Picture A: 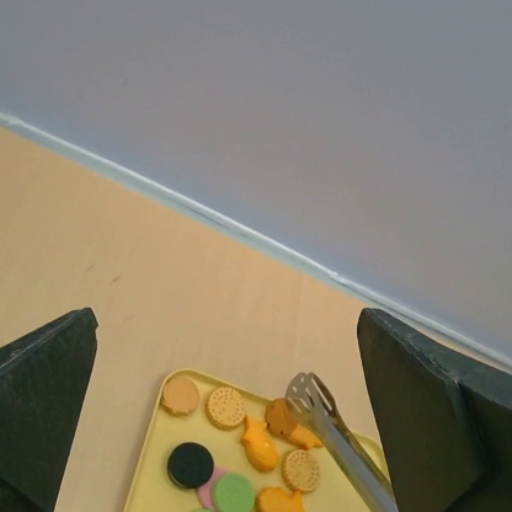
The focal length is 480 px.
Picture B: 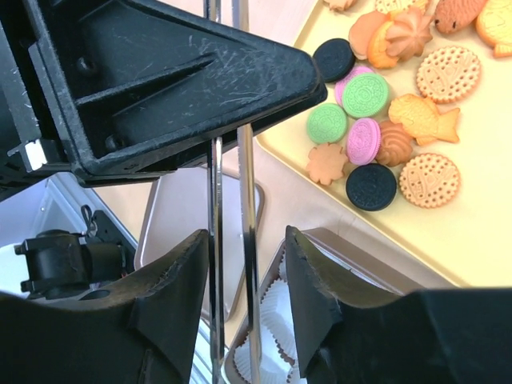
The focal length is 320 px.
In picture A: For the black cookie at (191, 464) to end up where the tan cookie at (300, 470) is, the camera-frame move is 12 centimetres to the right, 3 centimetres down and 6 centimetres forward.
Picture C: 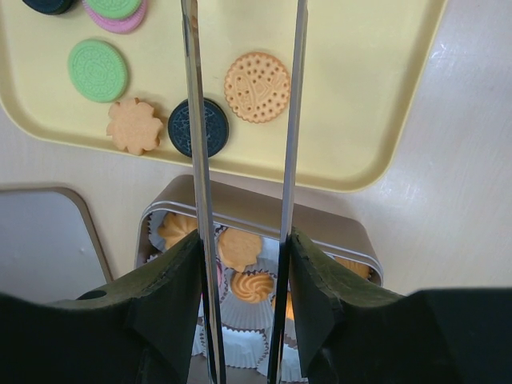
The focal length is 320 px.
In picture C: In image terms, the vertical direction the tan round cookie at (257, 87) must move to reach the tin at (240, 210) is down.
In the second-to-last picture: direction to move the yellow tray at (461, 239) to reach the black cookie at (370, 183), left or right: left
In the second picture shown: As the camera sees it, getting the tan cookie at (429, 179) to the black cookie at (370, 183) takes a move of 4 centimetres to the left, 0 centimetres down and 2 centimetres forward.
